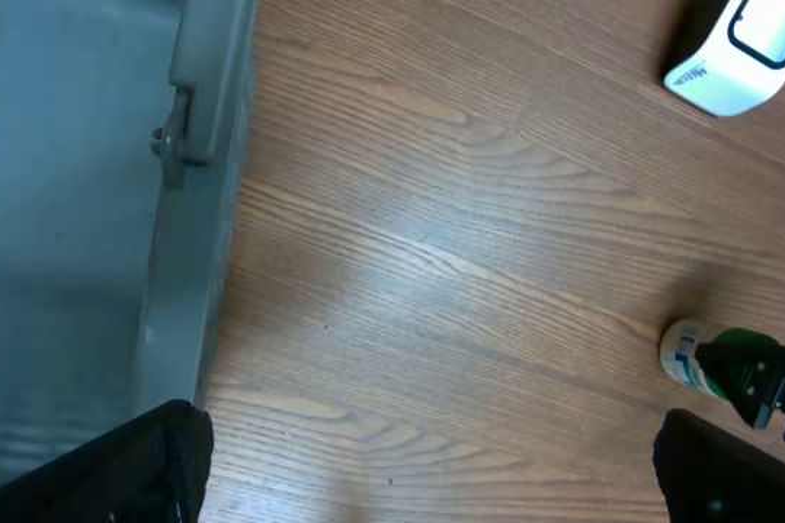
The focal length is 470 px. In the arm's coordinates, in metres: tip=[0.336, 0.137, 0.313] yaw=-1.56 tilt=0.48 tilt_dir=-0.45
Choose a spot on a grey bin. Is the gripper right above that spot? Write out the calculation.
Grey bin: pixel (96, 217)
Going straight down, the gripper lands at: (342, 291)
Gap right in the picture ≈ -0.187 m
Gap up in the picture ≈ 0.058 m
Picture right, in the arm's axes = (cos(yaw), sin(yaw)) = (cos(-1.56), sin(-1.56)) = (0.011, -1.000)
Picture up, in the arm's axes = (-sin(yaw), cos(yaw)) = (1.000, 0.011)
Move = gap right · picture right + gap up · picture up = -0.187 · (0.011, -1.000) + 0.058 · (1.000, 0.011) = (0.056, 0.188) m
New position = tip + move = (0.336, 0.137) + (0.056, 0.188) = (0.392, 0.325) m
Distance to move = √(0.056² + 0.188²) = 0.196 m
Lined up (within 0.02 m)? 0.196 ≥ 0.02, so no
